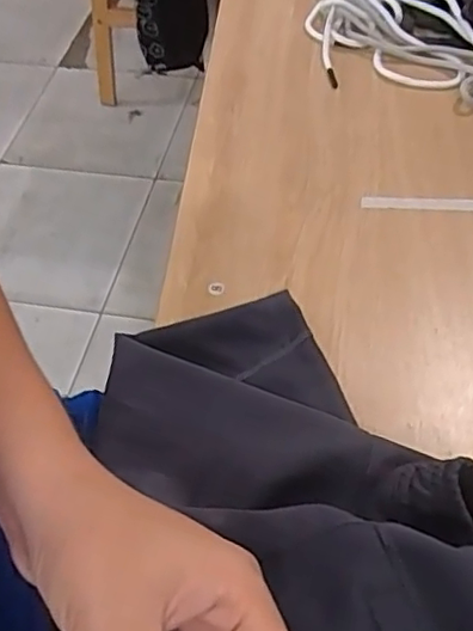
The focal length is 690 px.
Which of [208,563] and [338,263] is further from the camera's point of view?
[338,263]

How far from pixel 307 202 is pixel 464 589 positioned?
326mm

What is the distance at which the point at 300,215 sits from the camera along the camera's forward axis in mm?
528

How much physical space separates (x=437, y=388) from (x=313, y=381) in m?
0.080

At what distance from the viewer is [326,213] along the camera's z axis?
53.0cm

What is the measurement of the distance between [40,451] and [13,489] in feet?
0.055

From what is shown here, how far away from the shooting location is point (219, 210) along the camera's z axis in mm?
545

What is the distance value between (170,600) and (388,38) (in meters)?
0.570

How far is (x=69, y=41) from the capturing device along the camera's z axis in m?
2.054

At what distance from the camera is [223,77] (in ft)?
2.076

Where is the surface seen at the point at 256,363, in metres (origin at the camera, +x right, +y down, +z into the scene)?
(0.014, 0.031, 0.443)

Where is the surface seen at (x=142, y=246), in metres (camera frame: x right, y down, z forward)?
(-0.202, -0.151, 1.523)

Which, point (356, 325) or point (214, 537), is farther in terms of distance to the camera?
point (356, 325)

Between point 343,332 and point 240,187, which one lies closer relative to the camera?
point 343,332

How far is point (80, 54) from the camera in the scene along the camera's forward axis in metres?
2.028

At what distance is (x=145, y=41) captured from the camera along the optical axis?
1.320 metres

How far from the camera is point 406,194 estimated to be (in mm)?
536

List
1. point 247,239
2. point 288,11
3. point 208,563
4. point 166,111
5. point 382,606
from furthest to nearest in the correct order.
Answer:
point 166,111 → point 288,11 → point 247,239 → point 382,606 → point 208,563

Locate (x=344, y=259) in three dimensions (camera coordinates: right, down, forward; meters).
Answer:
(0.081, -0.041, 0.505)

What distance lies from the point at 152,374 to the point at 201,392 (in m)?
0.034

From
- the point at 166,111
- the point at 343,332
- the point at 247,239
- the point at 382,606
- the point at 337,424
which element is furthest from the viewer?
the point at 166,111

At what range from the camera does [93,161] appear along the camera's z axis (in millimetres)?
1736

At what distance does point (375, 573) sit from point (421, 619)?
0.085ft
